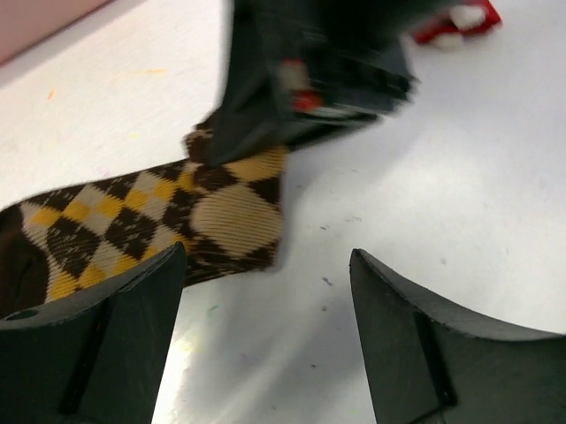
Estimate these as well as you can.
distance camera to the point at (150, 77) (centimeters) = 24.7
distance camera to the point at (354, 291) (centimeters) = 14.7
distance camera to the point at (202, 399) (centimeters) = 17.8
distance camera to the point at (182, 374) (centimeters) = 18.1
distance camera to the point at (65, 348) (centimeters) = 6.8
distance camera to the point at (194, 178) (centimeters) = 19.6
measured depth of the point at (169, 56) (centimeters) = 25.5
